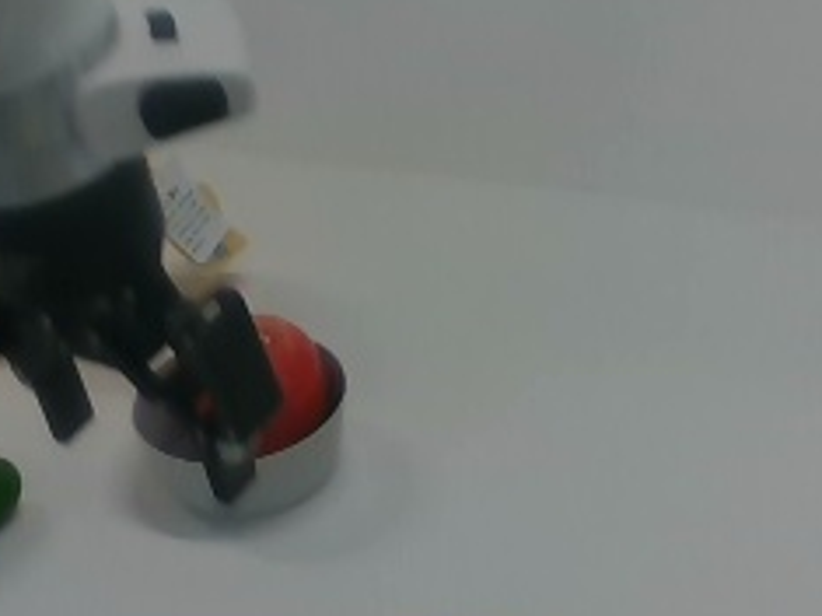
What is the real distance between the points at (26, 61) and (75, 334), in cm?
15.4
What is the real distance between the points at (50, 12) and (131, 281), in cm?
12.1
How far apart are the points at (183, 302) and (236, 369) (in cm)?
3.3
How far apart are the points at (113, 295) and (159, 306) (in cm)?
1.8
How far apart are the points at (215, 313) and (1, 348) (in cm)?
13.9
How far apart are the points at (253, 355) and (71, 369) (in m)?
0.123
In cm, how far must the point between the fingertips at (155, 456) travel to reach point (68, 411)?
4.6
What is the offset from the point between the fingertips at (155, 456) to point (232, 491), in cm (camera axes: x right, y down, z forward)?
3.4, 1.1, -3.5
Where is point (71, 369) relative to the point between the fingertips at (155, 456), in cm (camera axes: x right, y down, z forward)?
-3.7, -3.7, 1.2
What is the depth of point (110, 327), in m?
0.833
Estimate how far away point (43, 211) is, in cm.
78.2
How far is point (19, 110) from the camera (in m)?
0.744
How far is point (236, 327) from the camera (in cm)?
81.3
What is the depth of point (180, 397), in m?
0.836
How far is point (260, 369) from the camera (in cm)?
82.7
